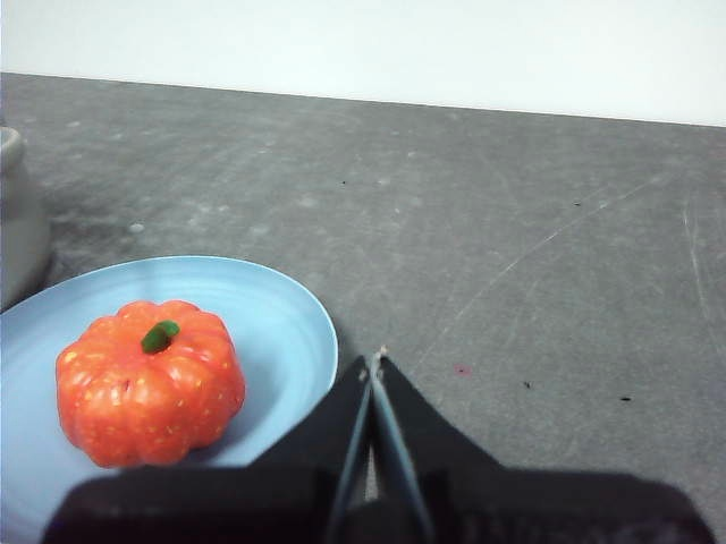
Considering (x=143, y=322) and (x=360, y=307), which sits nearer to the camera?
(x=143, y=322)

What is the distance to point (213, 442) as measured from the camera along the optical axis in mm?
240

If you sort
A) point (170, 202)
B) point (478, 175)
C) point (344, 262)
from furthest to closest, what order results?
point (478, 175) > point (170, 202) > point (344, 262)

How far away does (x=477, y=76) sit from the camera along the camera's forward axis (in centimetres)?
70.8

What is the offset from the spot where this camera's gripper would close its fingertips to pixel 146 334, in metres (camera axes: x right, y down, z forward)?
(-0.101, 0.003, 0.097)

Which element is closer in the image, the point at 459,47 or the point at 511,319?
the point at 511,319

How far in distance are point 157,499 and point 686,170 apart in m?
0.63

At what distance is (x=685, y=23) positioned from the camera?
2.033 feet

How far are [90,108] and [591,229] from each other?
0.65m

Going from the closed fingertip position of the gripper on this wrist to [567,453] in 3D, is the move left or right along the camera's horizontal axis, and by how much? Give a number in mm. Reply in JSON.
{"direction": "right", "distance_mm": 98}

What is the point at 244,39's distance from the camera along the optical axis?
0.75 metres

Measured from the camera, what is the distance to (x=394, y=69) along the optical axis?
727 millimetres

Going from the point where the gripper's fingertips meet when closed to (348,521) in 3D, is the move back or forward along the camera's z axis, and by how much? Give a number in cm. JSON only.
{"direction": "back", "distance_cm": 4.3}

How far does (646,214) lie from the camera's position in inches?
18.31

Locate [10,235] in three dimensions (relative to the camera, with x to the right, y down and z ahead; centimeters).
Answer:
(-20.4, -2.0, 29.0)

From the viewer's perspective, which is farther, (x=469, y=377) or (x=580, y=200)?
(x=580, y=200)

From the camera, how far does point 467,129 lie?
65.5 centimetres

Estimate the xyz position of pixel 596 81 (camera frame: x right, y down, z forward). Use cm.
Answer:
(29.5, -25.1, 67.8)

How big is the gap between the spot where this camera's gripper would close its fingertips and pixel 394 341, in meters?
0.19

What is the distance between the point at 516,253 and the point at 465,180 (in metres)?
0.14

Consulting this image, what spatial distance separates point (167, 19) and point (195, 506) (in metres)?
0.85

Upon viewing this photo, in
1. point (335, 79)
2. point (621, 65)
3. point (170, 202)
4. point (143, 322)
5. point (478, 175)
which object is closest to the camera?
point (143, 322)

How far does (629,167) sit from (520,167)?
117 millimetres

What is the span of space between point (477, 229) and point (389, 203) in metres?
0.09

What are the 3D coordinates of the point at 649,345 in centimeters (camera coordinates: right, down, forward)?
(17.3, 4.7, 32.2)

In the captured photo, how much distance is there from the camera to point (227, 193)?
0.49 meters

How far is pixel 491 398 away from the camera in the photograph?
11.23 inches
